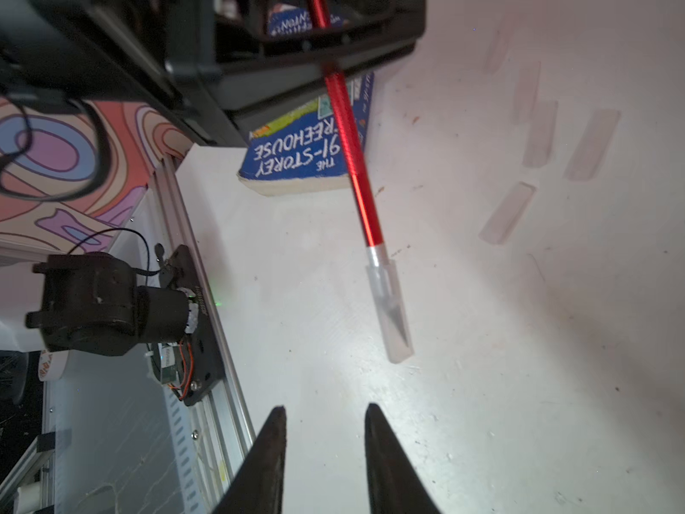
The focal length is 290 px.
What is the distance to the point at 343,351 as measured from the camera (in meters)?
0.252

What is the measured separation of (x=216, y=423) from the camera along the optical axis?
1.030 ft

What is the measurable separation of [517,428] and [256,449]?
17.6 cm

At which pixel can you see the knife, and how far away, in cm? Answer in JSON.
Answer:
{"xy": [352, 165], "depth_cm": 11.5}

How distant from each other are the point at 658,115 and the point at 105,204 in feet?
2.372

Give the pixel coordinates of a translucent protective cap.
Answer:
[392, 315]

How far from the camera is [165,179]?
1.632 ft

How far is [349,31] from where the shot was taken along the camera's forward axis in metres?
0.109

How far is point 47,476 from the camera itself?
50.4cm

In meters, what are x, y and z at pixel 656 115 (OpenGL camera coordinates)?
(0.183, 0.077, -0.178)

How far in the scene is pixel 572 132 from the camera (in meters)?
0.198

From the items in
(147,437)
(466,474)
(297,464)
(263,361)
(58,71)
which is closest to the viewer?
(58,71)

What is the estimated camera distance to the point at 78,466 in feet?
1.476

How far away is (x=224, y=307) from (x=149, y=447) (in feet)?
0.678

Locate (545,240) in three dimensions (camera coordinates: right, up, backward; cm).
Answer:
(13.0, 1.0, -19.3)

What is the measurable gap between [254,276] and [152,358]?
20.8 centimetres

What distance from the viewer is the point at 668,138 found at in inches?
6.84

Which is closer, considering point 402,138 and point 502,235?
point 502,235

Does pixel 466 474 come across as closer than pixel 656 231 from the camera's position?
No
